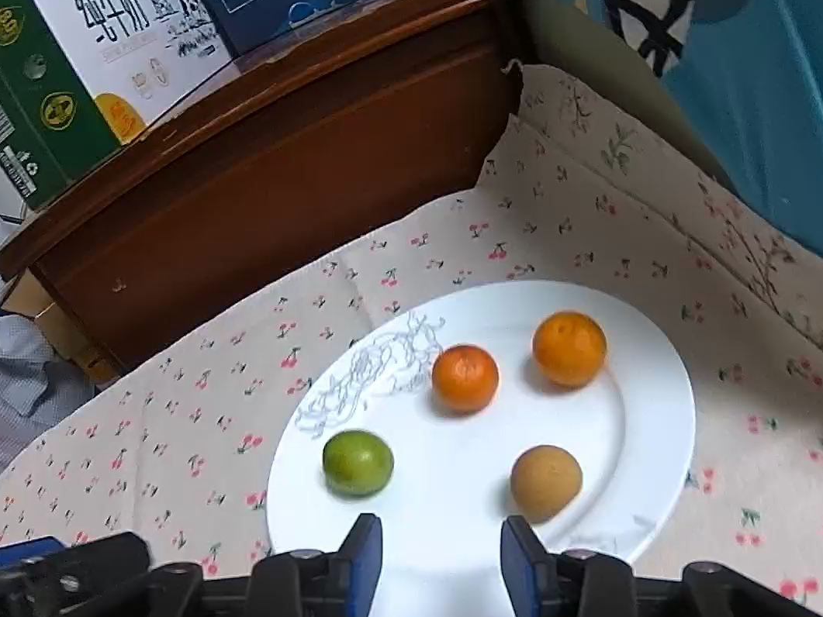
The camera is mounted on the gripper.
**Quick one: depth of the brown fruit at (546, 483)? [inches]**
8.1 inches.

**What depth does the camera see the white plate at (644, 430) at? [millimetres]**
224 millimetres.

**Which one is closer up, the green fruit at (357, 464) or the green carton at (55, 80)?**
The green fruit.

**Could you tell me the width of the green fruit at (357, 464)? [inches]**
1.3 inches.

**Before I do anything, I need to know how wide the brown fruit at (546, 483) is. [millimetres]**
28 millimetres.

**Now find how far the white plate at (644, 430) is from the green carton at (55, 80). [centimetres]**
44.1 centimetres.

